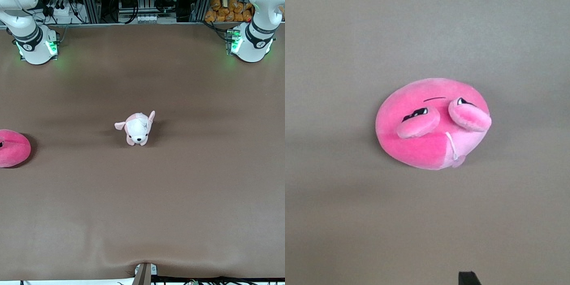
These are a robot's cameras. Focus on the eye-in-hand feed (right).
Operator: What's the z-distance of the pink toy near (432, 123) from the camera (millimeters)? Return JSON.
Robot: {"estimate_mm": 414}
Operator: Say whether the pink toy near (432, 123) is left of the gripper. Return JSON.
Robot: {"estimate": false}
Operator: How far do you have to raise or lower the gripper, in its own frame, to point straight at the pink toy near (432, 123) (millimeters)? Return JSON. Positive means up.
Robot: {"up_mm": 83}
